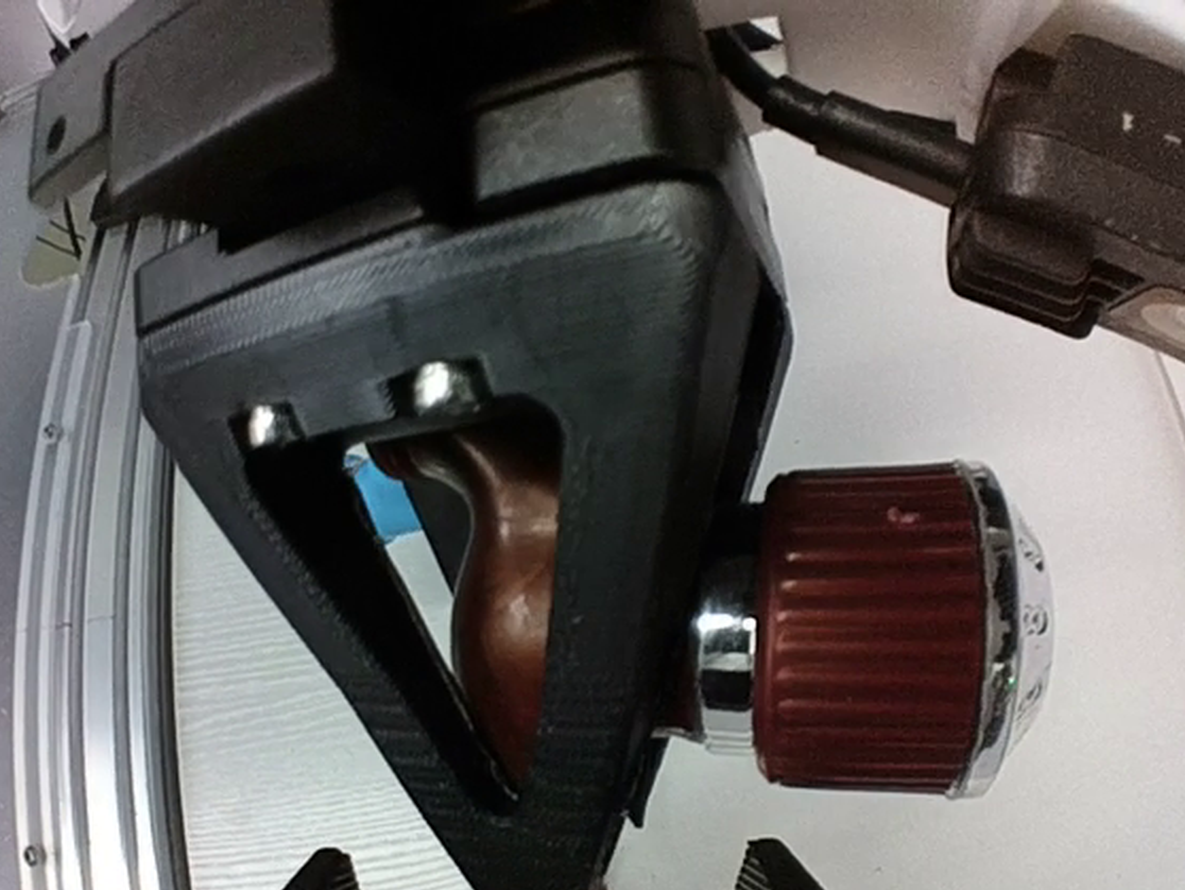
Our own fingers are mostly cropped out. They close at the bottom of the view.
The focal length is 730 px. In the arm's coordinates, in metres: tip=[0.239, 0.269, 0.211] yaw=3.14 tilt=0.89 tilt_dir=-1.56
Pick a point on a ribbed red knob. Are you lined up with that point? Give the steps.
Ribbed red knob: pixel (871, 585)
Going straight down, the gripper lands at: (563, 877)
Gap right in the image ≈ 0.029 m
Gap up in the image ≈ 0.028 m
Image right, in the arm's axes = (cos(yaw), sin(yaw)) = (cos(3.14), sin(3.14)) = (-1.000, 0.002)
Image up, in the arm's axes = (-sin(yaw), cos(yaw)) = (-0.002, -1.000)
Move = gap right × image right + gap up × image up = 0.029 × (-1.000, 0.002) + 0.028 × (-0.002, -1.000) = (-0.029, -0.028) m
New position = tip + move = (0.239, 0.269) + (-0.029, -0.028) = (0.210, 0.241) m
Length of the move = √((-0.029)² + (-0.028)²) = 0.040 m
Lined up (within 0.02 m)? 0.040 ≥ 0.02, so no
